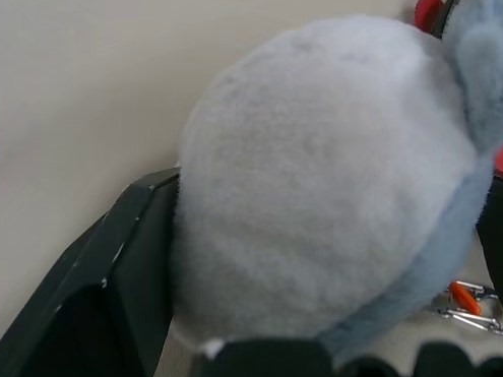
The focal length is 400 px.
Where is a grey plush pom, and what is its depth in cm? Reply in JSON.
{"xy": [322, 174], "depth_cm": 6.8}
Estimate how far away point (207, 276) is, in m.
0.07
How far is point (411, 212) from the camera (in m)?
0.07
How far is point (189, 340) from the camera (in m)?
0.08
